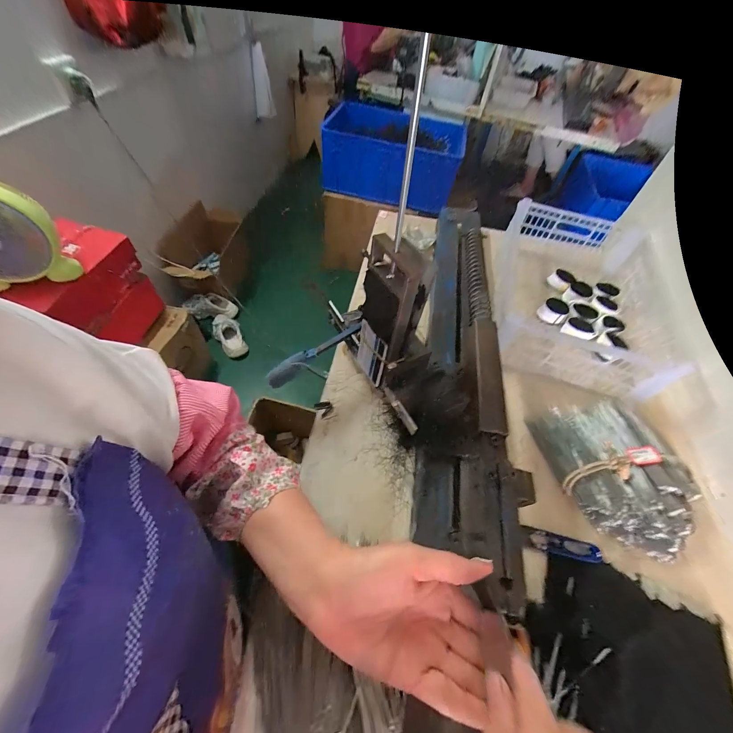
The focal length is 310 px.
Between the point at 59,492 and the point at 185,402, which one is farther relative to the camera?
the point at 185,402

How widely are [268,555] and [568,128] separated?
163.0 cm

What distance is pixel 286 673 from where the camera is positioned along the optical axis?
0.290 meters

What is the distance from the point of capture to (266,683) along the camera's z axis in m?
0.305

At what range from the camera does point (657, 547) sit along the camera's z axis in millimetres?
397

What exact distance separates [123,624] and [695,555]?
65.7 centimetres

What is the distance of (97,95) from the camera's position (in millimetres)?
1006

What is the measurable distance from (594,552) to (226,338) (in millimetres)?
1378

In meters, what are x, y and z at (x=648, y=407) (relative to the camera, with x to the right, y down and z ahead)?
(0.465, 0.067, 0.509)

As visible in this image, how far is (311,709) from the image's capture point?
0.856ft

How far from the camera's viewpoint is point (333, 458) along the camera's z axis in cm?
44.5

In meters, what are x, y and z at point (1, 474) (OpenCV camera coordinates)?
(-0.164, 0.048, 0.138)

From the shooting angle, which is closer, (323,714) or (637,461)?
(323,714)

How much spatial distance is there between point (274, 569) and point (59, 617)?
0.440 feet

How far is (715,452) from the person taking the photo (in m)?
0.455

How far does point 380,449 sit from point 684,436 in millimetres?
475

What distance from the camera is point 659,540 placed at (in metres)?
0.394

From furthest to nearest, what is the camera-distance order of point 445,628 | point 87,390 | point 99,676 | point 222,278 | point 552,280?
1. point 222,278
2. point 552,280
3. point 445,628
4. point 87,390
5. point 99,676

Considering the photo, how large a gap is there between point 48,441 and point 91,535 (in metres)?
0.053

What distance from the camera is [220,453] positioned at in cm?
29.6

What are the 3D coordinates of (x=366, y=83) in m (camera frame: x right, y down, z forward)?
(0.001, -0.986, 1.074)

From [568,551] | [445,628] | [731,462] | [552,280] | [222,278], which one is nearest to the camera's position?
[445,628]
